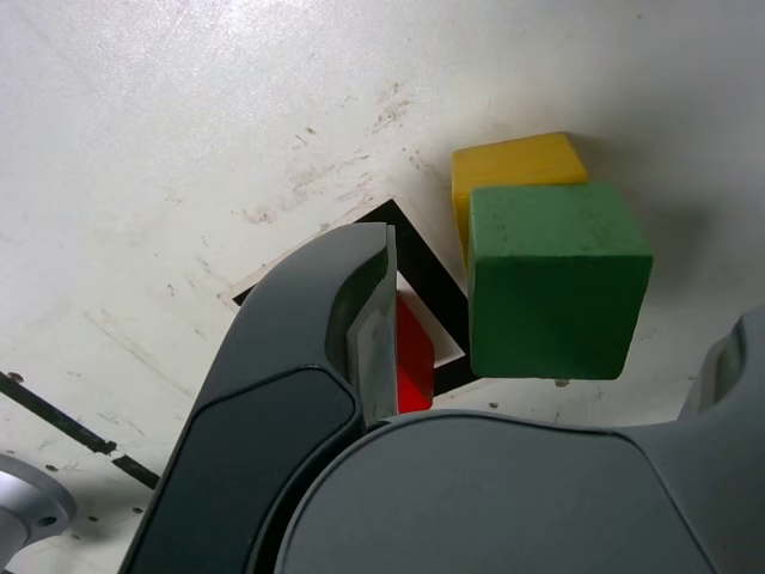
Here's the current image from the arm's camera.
To centre the green cube @ (x=558, y=254) by extending the frame, which side should I extend, right or left?
Right
Suppose you trimmed away the right half of the picture. Would most of the green cube @ (x=558, y=254) remain?
No
